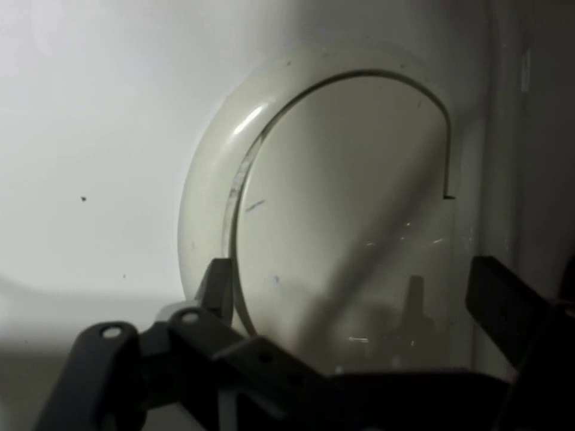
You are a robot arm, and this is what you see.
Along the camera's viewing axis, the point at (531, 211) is 10.3 inches out.
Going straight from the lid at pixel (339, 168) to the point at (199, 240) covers 2.5 inches.
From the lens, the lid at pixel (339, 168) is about 6.9 inches away.
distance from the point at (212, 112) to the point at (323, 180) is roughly 2.0 inches
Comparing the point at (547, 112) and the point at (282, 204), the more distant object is the point at (547, 112).
